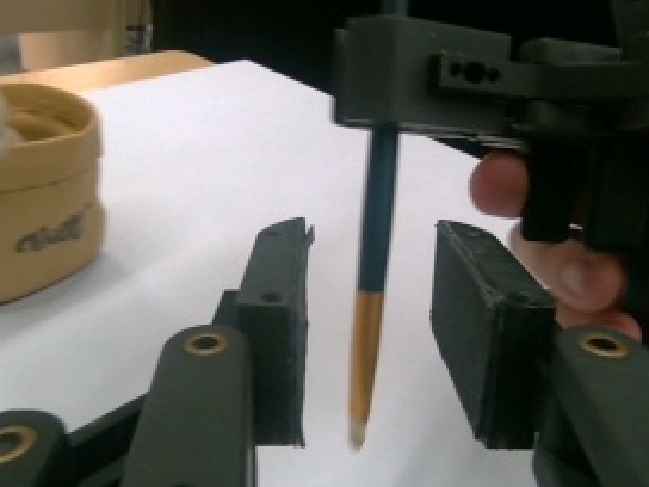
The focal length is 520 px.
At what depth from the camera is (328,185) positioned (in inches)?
15.69

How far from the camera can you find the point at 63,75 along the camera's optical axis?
514 millimetres

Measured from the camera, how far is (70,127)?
0.256 meters

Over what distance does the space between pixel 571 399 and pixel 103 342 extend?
0.694 ft

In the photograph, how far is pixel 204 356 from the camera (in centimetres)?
7.1

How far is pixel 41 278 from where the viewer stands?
9.39 inches

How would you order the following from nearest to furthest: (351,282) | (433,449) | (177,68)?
(433,449) < (351,282) < (177,68)

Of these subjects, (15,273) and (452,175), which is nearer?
(15,273)

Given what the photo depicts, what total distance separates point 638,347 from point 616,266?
0.324ft

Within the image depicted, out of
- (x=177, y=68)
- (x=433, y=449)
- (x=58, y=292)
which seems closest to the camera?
(x=433, y=449)

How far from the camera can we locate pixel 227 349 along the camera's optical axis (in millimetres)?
73

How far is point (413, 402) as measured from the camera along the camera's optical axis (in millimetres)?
242

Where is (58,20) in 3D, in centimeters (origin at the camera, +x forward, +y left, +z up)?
(159.2, 81.8, 68.5)

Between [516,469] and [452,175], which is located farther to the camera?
[452,175]

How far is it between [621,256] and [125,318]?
0.208 metres

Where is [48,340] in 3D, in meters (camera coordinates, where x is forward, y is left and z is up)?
(0.225, 0.122, -0.043)

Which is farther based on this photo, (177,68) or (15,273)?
(177,68)

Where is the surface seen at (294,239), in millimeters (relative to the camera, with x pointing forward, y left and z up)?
(105, 6, 1)

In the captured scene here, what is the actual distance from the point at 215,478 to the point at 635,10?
0.181 m

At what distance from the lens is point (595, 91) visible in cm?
11.9

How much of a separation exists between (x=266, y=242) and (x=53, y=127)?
0.207 m

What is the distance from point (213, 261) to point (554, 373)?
24.2 centimetres

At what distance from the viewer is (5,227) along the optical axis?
0.702 feet
